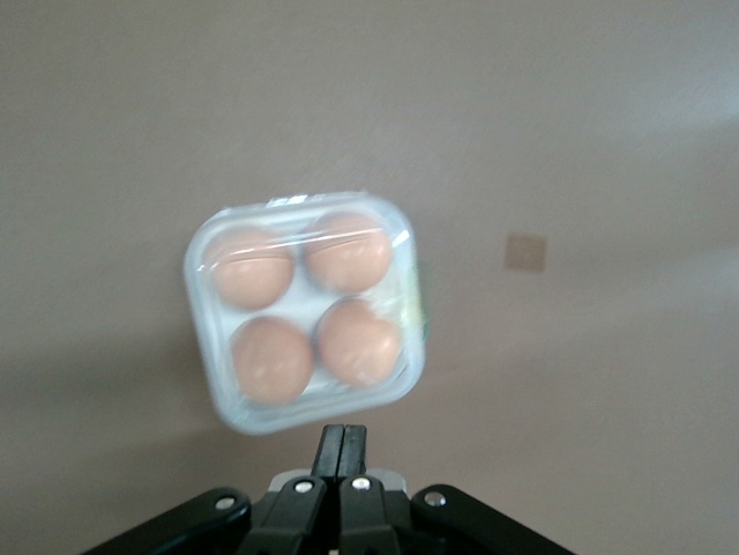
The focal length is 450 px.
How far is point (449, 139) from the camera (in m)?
0.278
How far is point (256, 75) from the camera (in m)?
0.246
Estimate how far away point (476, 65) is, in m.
0.280
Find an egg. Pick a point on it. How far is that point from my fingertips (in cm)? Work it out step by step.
Where the fingertips would meet: pixel (345, 452), depth ~ 16.4 cm
Egg: pixel (358, 341), depth ~ 22.9 cm
Forward = object depth - fingertip depth = 22.9 - 16.4 = 6.5 cm
Right of the fingertips ~ 0.3 cm
Down from the fingertips ~ -3.2 cm
Straight-line distance = sqrt(forward**2 + right**2 + down**2) = sqrt(6.5**2 + 0.3**2 + (-3.2)**2) = 7.3 cm
